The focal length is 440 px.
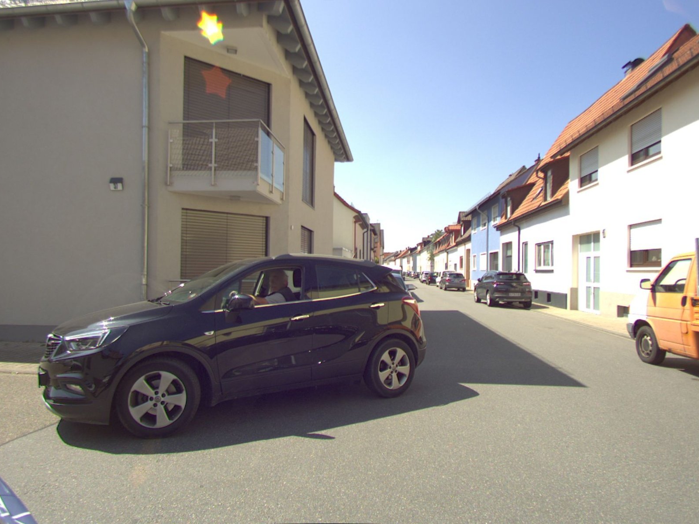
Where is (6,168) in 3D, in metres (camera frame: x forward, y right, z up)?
(8.08, -6.58, 1.74)

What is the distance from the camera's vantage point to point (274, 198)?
893 cm

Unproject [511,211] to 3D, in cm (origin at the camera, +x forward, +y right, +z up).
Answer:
(2619, 957, 289)

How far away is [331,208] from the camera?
54.9ft

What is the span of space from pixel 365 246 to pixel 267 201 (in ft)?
100

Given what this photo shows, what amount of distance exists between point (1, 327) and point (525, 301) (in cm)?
1789

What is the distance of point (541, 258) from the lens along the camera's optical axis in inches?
872

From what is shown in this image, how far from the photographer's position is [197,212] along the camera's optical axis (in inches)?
331

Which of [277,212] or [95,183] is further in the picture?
[277,212]

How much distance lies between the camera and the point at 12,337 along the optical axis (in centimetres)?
798

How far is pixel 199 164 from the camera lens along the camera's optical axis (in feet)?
27.8

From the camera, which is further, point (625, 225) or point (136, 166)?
point (625, 225)

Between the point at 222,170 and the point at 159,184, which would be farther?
the point at 222,170

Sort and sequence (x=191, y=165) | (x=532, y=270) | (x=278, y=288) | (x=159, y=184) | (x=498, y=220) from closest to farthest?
(x=278, y=288)
(x=159, y=184)
(x=191, y=165)
(x=532, y=270)
(x=498, y=220)

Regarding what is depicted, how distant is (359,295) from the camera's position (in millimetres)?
5352

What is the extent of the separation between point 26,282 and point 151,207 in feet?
9.30

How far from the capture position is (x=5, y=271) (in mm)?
8029

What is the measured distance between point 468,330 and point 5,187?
35.1 ft

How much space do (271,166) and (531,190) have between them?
20.9 metres

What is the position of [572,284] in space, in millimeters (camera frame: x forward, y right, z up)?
(17935, 8937, -897)

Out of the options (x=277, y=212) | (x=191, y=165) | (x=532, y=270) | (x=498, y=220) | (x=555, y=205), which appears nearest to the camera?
(x=191, y=165)

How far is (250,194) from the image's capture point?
26.5 feet

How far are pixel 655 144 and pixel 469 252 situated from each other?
30.5m
